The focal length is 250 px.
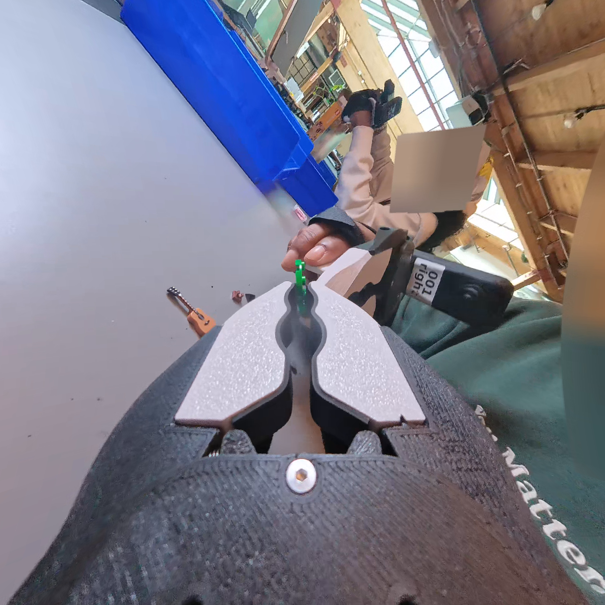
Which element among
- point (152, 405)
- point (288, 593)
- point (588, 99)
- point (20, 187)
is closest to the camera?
point (288, 593)

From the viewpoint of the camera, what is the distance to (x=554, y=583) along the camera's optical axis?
0.134 ft

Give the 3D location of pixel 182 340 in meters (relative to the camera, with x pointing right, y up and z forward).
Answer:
(-0.074, -0.023, 0.156)

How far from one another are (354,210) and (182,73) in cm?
52.8

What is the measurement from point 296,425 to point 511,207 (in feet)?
21.293

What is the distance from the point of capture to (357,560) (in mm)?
40

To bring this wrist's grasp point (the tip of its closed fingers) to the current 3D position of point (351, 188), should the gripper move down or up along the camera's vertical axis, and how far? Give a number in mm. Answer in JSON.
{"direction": "up", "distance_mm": 331}

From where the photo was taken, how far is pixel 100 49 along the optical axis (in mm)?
259

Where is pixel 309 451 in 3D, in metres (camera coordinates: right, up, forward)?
(0.005, -0.113, 0.192)

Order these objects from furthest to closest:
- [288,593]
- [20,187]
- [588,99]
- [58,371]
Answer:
1. [588,99]
2. [20,187]
3. [58,371]
4. [288,593]

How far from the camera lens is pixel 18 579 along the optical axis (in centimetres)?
7.2

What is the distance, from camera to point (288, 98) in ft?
16.277

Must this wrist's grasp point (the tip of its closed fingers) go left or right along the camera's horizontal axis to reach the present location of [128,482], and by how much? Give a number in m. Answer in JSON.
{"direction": "left", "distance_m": 0.036}

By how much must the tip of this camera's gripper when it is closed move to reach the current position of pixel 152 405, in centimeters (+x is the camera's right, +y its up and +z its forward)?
(-3.9, -3.6, -7.7)

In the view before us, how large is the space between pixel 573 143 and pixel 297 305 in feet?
18.721

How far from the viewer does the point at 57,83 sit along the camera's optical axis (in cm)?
18.6

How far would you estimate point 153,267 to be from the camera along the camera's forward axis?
0.167 meters

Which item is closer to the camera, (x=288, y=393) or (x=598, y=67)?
(x=288, y=393)

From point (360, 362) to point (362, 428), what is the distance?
0.021m

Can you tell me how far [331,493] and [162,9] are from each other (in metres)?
0.536

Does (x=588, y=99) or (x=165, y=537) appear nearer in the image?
(x=165, y=537)

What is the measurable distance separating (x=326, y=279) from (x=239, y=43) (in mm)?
606

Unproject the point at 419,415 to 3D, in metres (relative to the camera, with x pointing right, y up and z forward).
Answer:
(0.030, -0.029, 0.065)

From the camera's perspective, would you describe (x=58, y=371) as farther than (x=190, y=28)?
No

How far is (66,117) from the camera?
6.92 inches

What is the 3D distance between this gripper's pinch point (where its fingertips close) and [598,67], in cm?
484.6

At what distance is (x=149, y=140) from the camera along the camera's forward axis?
0.800 ft
